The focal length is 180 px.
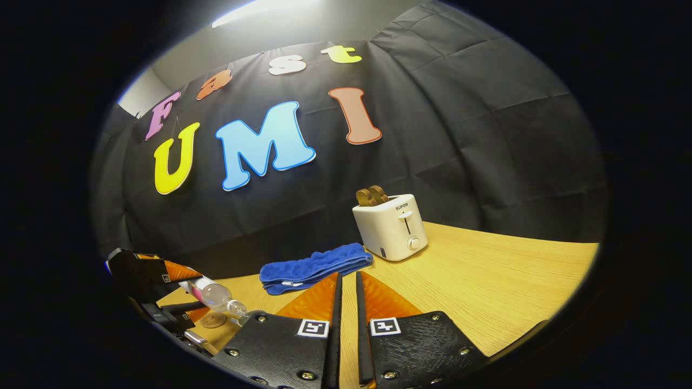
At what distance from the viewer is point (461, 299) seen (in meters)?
0.18

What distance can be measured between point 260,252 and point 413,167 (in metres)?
0.72

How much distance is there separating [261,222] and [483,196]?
851mm

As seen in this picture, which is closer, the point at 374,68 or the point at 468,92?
the point at 468,92

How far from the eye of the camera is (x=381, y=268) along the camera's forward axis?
40.9 centimetres

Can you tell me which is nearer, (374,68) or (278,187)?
(278,187)

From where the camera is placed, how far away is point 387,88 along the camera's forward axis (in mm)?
680

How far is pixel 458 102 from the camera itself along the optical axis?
0.47 meters

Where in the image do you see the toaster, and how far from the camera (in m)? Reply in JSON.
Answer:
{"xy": [390, 226], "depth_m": 0.392}

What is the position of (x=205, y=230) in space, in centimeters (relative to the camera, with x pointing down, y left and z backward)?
(14.5, 56.3, -51.4)

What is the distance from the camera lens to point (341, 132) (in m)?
0.64

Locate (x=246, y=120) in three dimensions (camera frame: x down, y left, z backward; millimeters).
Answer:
(-375, 417, -569)

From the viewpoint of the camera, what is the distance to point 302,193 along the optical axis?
60.3cm

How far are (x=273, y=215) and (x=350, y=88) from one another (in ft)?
2.34

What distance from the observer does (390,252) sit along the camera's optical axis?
1.331 ft

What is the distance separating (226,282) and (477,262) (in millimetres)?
814

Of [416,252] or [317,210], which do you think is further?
[317,210]

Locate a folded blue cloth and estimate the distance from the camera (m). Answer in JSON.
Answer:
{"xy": [315, 267], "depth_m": 0.458}

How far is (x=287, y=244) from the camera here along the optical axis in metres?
0.59
